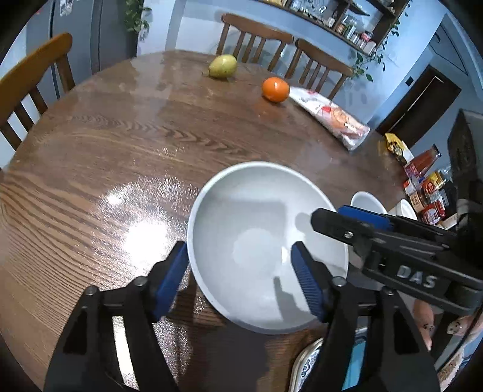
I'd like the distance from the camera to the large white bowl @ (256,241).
about 18.1 cm

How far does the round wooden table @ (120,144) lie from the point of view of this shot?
about 19.3 cm

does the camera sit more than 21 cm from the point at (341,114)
yes

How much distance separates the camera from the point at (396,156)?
about 52.4 cm

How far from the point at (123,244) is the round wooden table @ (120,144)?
about 13.0 cm

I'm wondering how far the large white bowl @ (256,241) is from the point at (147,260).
about 10.8 cm

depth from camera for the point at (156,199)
about 17.6 cm

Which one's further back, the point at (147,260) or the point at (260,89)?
the point at (260,89)

